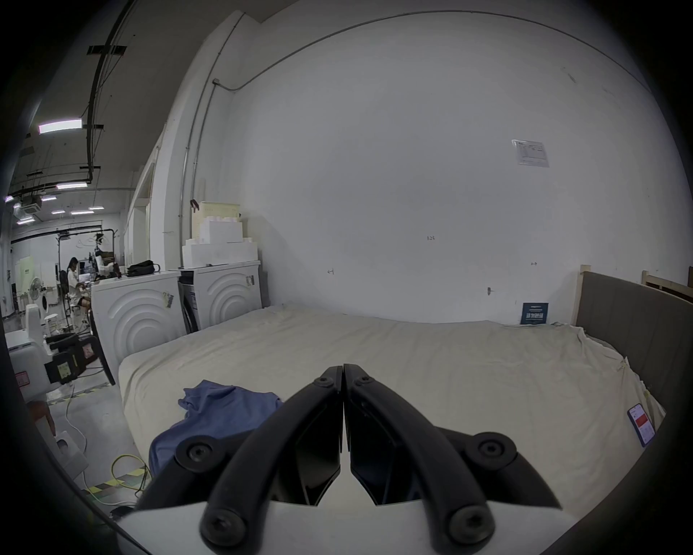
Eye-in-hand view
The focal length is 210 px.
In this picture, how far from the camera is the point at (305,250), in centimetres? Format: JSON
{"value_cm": 143.4}
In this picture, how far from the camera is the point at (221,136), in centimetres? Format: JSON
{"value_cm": 173.1}
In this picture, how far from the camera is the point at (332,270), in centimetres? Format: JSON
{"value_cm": 135.3}
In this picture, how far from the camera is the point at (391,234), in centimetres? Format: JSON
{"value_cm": 114.6}
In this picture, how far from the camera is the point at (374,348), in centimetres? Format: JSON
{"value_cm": 77.7}
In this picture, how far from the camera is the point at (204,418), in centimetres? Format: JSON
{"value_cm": 35.5}
